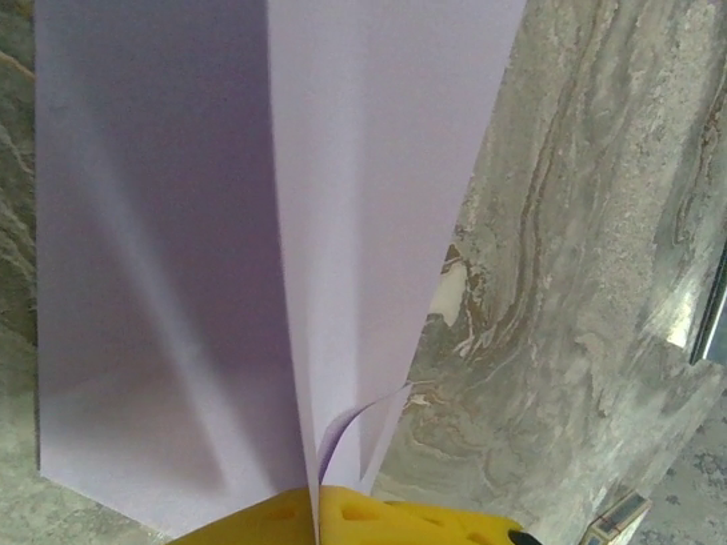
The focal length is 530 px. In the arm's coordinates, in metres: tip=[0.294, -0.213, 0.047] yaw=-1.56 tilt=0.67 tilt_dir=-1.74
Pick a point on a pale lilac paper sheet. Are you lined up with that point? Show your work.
Pale lilac paper sheet: pixel (228, 309)
Where the gripper would land if it went straight down: (229, 424)
Error right in the image ≈ 0.003 m
Error up in the image ≈ 0.027 m
Image right, in the arm's axes = (cos(yaw), sin(yaw)) = (cos(-1.56), sin(-1.56)) = (0.011, -1.000)
Image up, in the arm's axes = (-sin(yaw), cos(yaw)) = (1.000, 0.011)
Move = error right × image right + error up × image up = 0.003 × (0.011, -1.000) + 0.027 × (1.000, 0.011) = (0.027, -0.003) m
Target = tip + move = (0.294, -0.213) + (0.027, -0.003) = (0.321, -0.216) m
Length of the move = √(0.027² + (-0.003)²) = 0.027 m
Lined up (within 0.02 m)? 0.027 ≥ 0.02, so no
